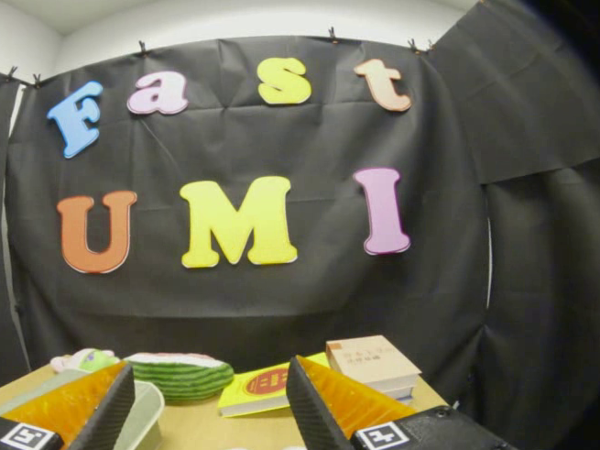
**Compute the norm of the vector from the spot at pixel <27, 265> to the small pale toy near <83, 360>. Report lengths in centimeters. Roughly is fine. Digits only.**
60

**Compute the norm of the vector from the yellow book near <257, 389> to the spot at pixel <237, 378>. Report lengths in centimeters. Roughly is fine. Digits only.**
10

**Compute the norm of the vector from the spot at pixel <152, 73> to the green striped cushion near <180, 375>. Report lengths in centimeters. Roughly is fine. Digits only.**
126

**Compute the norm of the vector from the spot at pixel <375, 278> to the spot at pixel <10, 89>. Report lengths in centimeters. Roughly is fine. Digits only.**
194

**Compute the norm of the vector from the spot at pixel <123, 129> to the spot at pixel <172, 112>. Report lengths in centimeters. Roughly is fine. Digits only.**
21

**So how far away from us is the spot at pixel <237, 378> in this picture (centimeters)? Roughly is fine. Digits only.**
67

